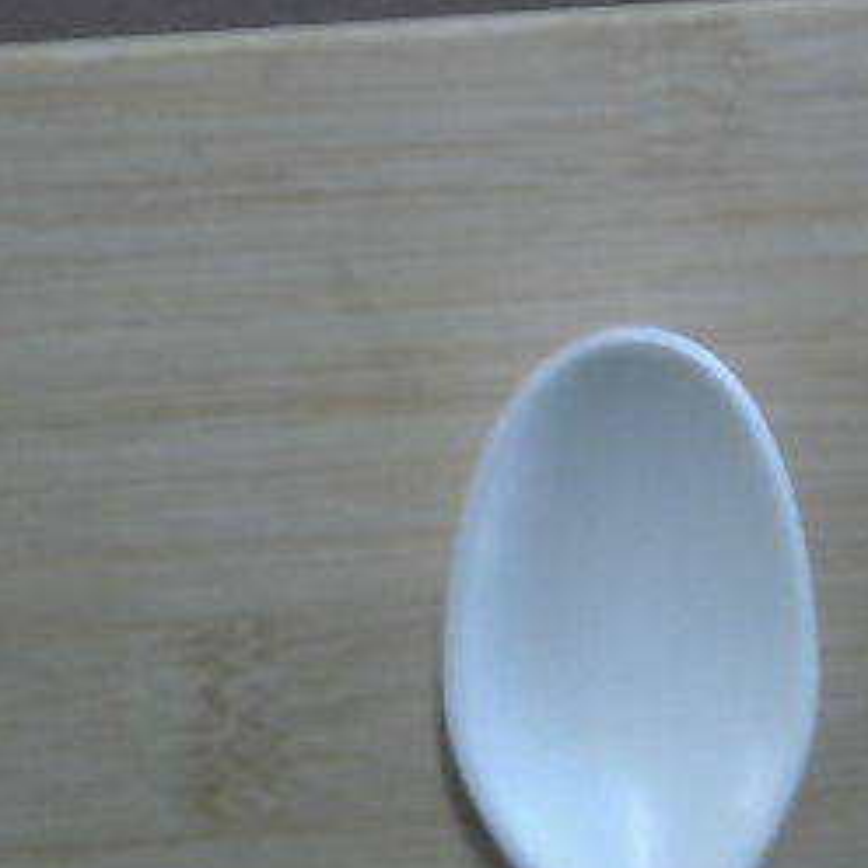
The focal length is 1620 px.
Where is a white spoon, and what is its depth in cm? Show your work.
Position in the image: (631, 670)
Endpoints: (456, 761), (803, 761)
Span in pixels = 803 − 456 = 347 px
Real span ≈ 3.1 cm
Depth = focal length × real span ÷ span in pixels = 1620 × 3.1 ÷ 347 = 14.5 cm
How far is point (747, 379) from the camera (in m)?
0.150
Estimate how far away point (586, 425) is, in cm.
14.2
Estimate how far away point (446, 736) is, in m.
0.150
